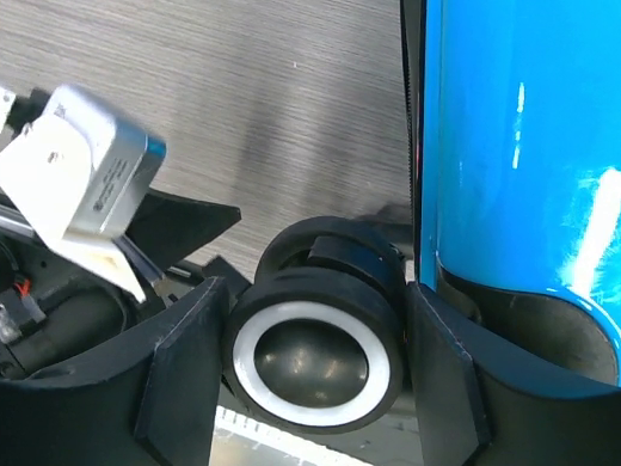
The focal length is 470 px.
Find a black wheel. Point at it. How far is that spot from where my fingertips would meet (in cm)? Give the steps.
Where the fingertips would meet: pixel (318, 295), depth ~ 14.9 cm
Black wheel: pixel (311, 341), depth ~ 13.1 cm
Forward = object depth - fingertip depth = 13.1 - 14.9 = -1.8 cm
Right of the fingertips ~ -0.2 cm
Down from the fingertips ~ 1.1 cm
Distance = sqrt(forward**2 + right**2 + down**2) = sqrt((-1.8)**2 + (-0.2)**2 + 1.1**2) = 2.1 cm
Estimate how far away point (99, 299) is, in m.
0.21
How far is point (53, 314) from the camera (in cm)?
19.9
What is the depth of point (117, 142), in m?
0.15
